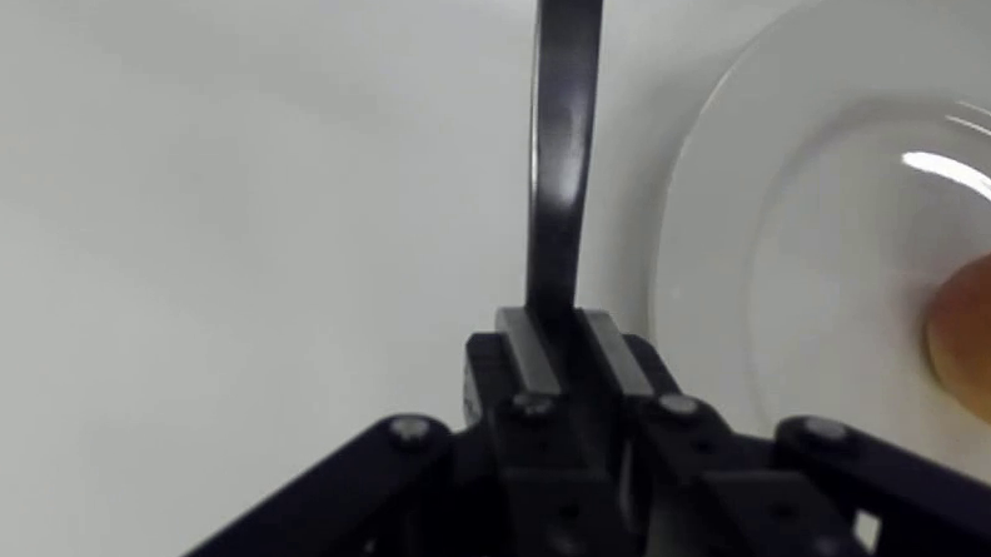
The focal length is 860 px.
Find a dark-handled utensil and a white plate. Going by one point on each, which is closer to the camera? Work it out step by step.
Dark-handled utensil: at (567, 63), depth: about 14.9 cm
White plate: at (712, 228), depth: about 26.7 cm
Compare the depths: 14.9 < 26.7
Closer to the camera: dark-handled utensil
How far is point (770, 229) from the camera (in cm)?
28.5
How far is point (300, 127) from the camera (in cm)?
26.0
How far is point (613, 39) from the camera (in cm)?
29.4
